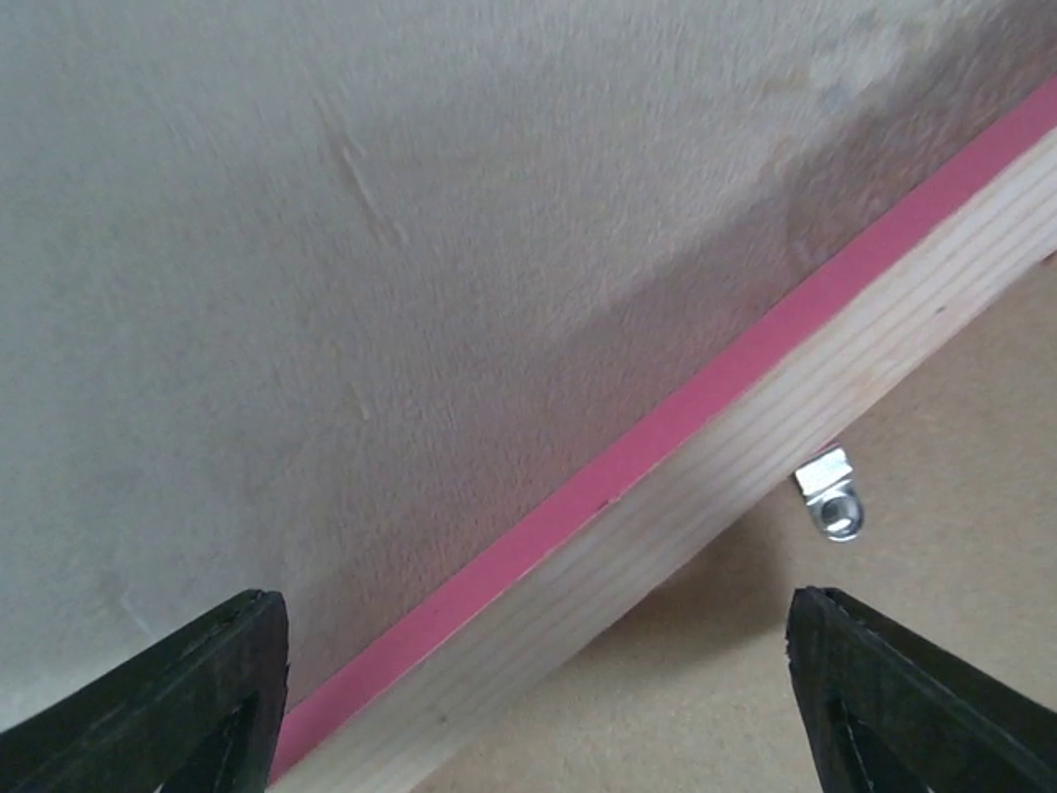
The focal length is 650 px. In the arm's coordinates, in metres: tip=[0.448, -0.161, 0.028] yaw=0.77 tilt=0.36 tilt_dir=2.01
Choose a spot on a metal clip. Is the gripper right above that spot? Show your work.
Metal clip: at (823, 479)
Going straight down, the gripper lands at: (539, 627)
Gap right in the image ≈ 0.044 m
Gap up in the image ≈ 0.020 m
Image right, in the arm's axes = (cos(yaw), sin(yaw)) = (cos(0.77), sin(0.77)) = (0.718, 0.696)
Image up, in the arm's axes = (-sin(yaw), cos(yaw)) = (-0.696, 0.718)
Move = gap right * image right + gap up * image up = 0.044 * (0.718, 0.696) + 0.020 * (-0.696, 0.718) = (0.018, 0.045) m
Goal = tip + move = (0.448, -0.161) + (0.018, 0.045) = (0.466, -0.116) m
Length of the move = sqrt(0.018^2 + 0.045^2) = 0.048 m
Lined up (within 0.02 m)? 0.048 >= 0.02, so no
